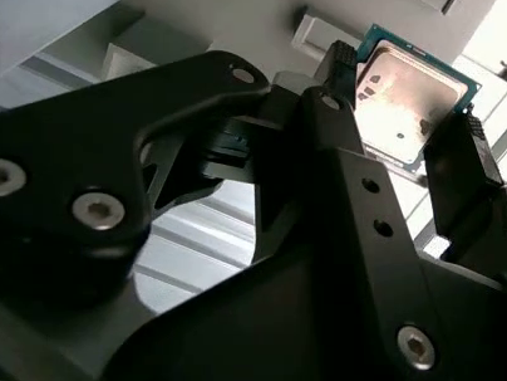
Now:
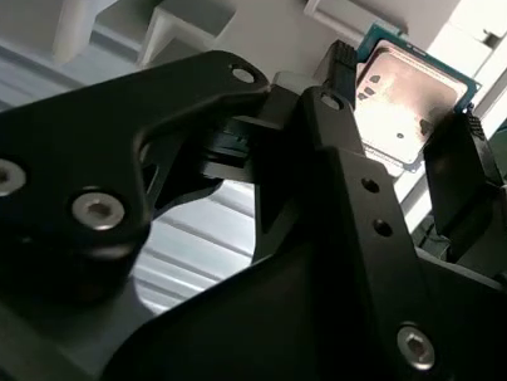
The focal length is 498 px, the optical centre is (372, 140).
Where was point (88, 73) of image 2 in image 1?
hidden
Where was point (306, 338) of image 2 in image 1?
on the gripper
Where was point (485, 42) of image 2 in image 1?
[502, 75]
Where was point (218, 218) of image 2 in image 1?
[199, 266]
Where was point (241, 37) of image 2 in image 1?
hidden
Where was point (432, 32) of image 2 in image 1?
hidden
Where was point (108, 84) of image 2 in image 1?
on the gripper
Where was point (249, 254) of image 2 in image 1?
hidden
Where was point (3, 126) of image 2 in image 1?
on the gripper
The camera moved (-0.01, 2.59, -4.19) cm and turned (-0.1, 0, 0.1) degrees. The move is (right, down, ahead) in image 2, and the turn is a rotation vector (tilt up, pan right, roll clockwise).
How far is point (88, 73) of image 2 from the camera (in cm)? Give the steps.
Match in image 1: hidden, so can't triangulate
Depth: about 31.4 cm
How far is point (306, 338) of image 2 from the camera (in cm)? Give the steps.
Match in image 1: it moves with the camera, so can't triangulate
Depth: about 6.6 cm
